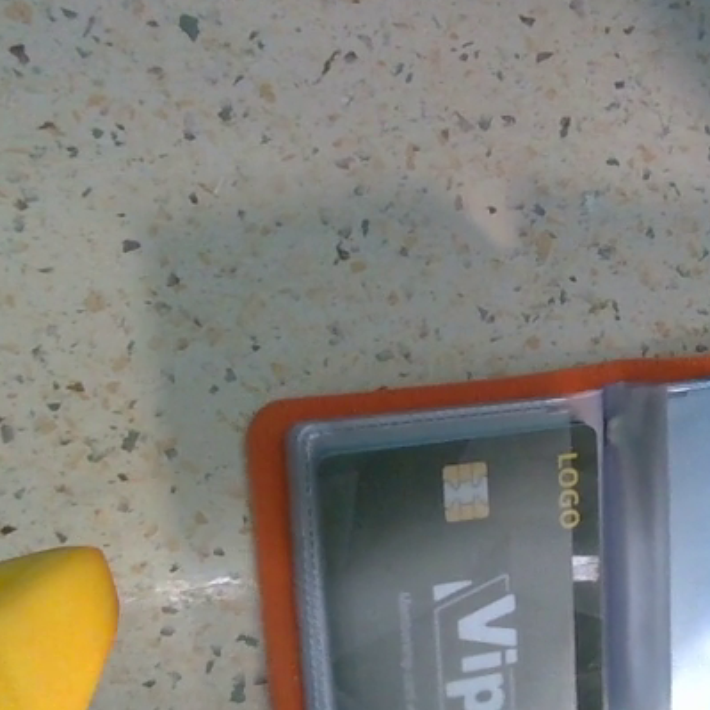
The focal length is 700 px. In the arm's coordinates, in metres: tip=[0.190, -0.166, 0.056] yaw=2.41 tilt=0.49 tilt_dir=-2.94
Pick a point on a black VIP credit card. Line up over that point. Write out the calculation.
Black VIP credit card: at (445, 604)
Going straight down, the gripper lands at: (394, 502)
Error right in the picture ≈ 0.009 m
Error up in the picture ≈ -0.021 m
Picture right, in the arm's axes = (cos(yaw), sin(yaw)) = (cos(2.41), sin(2.41)) = (-0.744, 0.668)
Picture up, in the arm's axes = (-sin(yaw), cos(yaw)) = (-0.668, -0.744)
Move = error right × picture right + error up × picture up = 0.009 × (-0.744, 0.668) + (-0.021) × (-0.668, -0.744) = (0.007, 0.022) m
Goal = tip + move = (0.190, -0.166) + (0.007, 0.022) = (0.197, -0.144) m
Distance to move = √(0.007² + 0.022²) = 0.023 m
Lined up already (within 0.02 m)? 0.023 ≥ 0.02, so no
